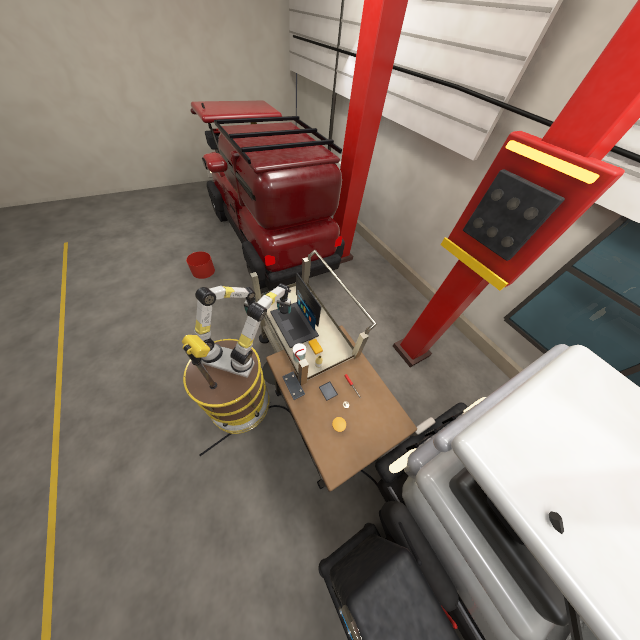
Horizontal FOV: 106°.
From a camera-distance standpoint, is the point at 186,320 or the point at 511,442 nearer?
the point at 511,442

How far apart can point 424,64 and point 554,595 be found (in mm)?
4370

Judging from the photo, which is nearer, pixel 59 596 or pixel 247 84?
pixel 59 596

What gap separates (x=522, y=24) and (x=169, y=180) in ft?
19.418

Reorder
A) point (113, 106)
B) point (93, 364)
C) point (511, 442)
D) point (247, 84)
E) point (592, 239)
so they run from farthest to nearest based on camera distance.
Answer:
point (247, 84) > point (113, 106) > point (93, 364) > point (592, 239) > point (511, 442)

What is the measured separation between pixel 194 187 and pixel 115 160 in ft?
4.404

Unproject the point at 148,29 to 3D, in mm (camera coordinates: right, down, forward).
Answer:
(-2639, -4470, 3673)

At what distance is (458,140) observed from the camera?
8.505 ft

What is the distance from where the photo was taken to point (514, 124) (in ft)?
7.477

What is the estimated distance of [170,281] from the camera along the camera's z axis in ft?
11.750

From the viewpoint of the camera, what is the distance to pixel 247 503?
211.1cm

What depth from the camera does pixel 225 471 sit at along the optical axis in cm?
223.6

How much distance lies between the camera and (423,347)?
2808 millimetres

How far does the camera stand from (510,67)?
2.053 metres

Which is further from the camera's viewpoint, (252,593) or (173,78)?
(173,78)

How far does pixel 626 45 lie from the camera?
3.410 ft

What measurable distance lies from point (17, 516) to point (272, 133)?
4.295 m

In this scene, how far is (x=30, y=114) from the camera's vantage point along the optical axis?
370.6cm

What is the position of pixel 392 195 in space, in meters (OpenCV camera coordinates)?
(1.163, -1.998, 3.830)

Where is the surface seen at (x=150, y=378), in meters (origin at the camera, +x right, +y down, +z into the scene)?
(-1.910, 0.659, 2.690)

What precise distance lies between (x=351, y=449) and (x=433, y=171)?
135.10 inches

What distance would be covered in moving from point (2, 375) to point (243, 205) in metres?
3.254

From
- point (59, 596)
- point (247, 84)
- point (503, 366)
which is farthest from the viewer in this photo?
point (247, 84)
